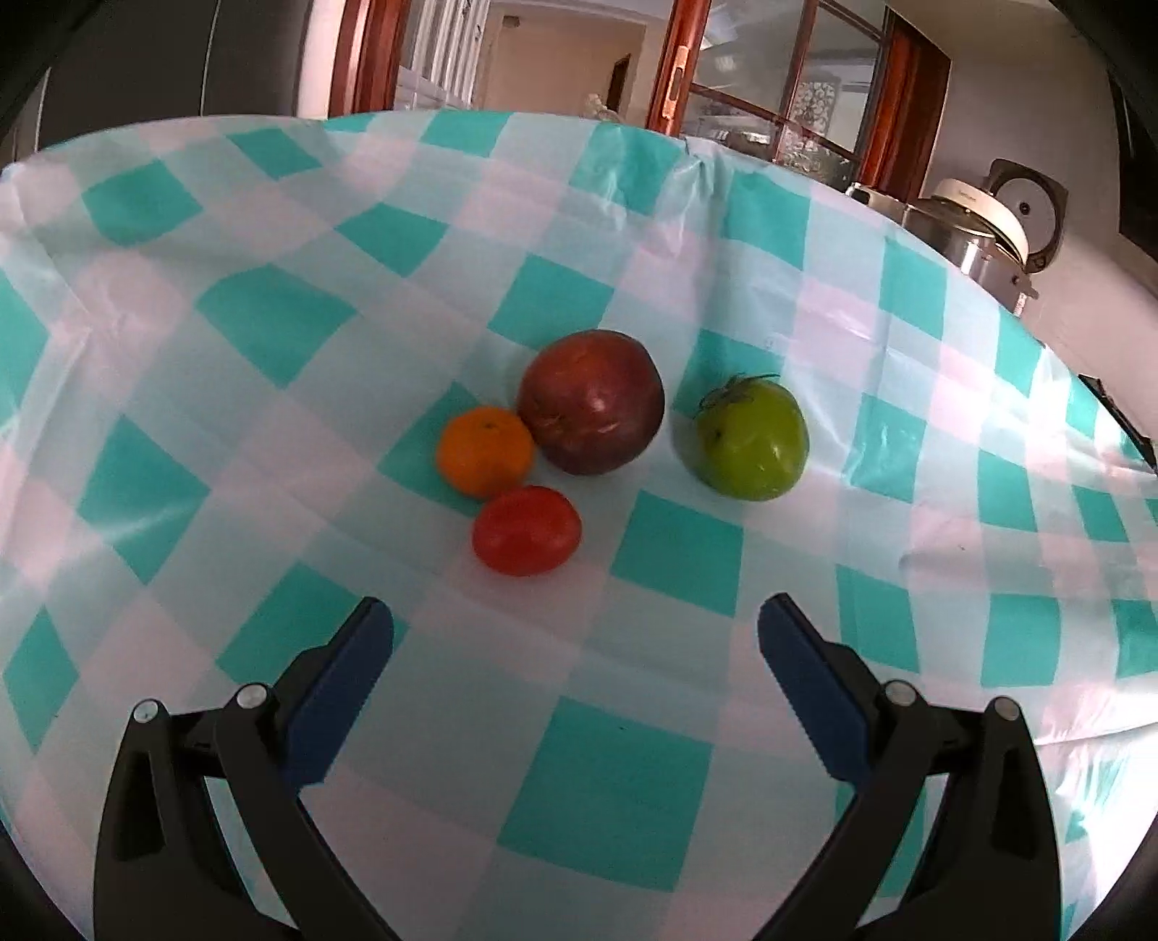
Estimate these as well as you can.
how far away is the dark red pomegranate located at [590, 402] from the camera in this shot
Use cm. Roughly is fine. I'd say 19 centimeters.
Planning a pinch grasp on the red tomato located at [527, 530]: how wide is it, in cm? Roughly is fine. 4 centimeters, roughly.
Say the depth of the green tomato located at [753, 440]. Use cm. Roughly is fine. Its depth is about 20 centimeters.
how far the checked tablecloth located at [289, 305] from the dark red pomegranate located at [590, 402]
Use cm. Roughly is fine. Best guess: 15 centimeters.
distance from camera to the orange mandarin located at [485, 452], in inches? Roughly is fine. It's roughly 7 inches from the lens.
